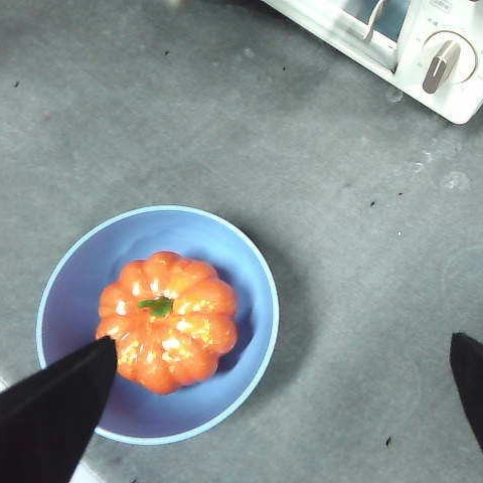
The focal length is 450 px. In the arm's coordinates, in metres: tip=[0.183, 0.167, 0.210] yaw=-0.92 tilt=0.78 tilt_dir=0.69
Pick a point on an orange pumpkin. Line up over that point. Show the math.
Orange pumpkin: pixel (168, 311)
Going straight down, the gripper lands at: (290, 400)
Error right in the picture ≈ -0.068 m
Error up in the picture ≈ 0.042 m
Picture right, in the arm's axes = (cos(yaw), sin(yaw)) = (cos(-0.92), sin(-0.92)) = (0.606, -0.796)
Picture up, in the arm's axes = (-sin(yaw), cos(yaw)) = (0.796, 0.606)
Move = error right · picture right + error up · picture up = -0.068 · (0.606, -0.796) + 0.042 · (0.796, 0.606) = (-0.008, 0.080) m
Target = tip + move = (0.183, 0.167) + (-0.008, 0.080) = (0.175, 0.247) m
Length of the move = √((-0.008)² + 0.080²) = 0.080 m
Lined up before moving (within 0.02 m)? 0.080 ≥ 0.02, so no
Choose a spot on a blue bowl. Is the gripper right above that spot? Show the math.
Blue bowl: pixel (139, 417)
Going straight down, the gripper lands at: (290, 400)
Error right in the picture ≈ -0.087 m
Error up in the picture ≈ -0.012 m
Picture right, in the arm's axes = (cos(yaw), sin(yaw)) = (cos(-0.92), sin(-0.92)) = (0.606, -0.796)
Picture up, in the arm's axes = (-sin(yaw), cos(yaw)) = (0.796, 0.606)
Move = error right · picture right + error up · picture up = -0.087 · (0.606, -0.796) + (-0.012) · (0.796, 0.606) = (-0.062, 0.062) m
Target = tip + move = (0.183, 0.167) + (-0.062, 0.062) = (0.121, 0.229) m
Length of the move = √((-0.062)² + 0.062²) = 0.088 m
Lined up (within 0.02 m)? 0.088 ≥ 0.02, so no
